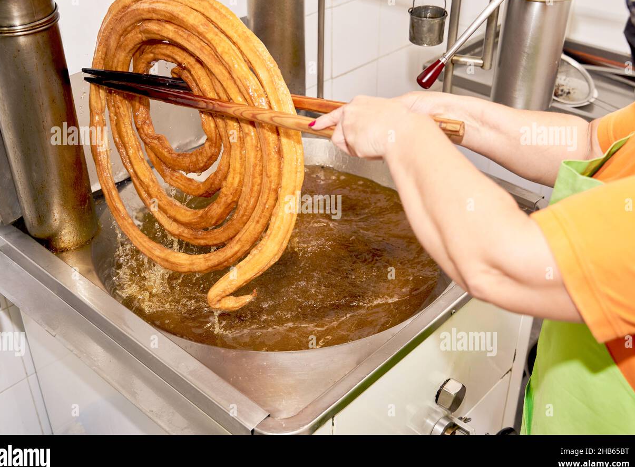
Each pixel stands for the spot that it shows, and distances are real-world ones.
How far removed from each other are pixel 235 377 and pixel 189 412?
102mm

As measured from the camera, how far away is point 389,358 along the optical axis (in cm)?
122

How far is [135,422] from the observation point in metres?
1.36

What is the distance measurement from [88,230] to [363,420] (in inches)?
30.8

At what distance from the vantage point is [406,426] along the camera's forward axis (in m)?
1.41

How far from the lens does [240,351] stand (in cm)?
127

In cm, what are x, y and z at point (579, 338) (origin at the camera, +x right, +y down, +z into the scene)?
(43, 17, 108)

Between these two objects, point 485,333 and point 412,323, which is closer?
point 412,323

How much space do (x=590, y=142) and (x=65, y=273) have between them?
1.09m

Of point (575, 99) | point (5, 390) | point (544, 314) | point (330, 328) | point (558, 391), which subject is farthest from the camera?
point (575, 99)

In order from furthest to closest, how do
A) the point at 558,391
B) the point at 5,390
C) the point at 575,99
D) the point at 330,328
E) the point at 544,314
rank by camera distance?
the point at 575,99 → the point at 5,390 → the point at 330,328 → the point at 558,391 → the point at 544,314

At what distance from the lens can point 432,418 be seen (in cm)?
147

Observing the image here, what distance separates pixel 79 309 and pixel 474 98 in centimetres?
91

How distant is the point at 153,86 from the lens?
1.29 meters

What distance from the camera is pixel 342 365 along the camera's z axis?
48.7 inches

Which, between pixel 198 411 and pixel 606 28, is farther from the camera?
pixel 606 28

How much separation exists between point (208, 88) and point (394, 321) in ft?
1.99

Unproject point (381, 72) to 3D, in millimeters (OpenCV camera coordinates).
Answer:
(252, -636, 2588)

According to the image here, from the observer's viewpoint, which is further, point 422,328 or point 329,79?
point 329,79

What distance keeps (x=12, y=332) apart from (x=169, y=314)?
59 centimetres

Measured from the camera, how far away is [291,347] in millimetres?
1308

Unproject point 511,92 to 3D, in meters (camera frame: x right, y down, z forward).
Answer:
(0.56, -0.41, 1.89)

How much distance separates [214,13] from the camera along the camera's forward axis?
118cm
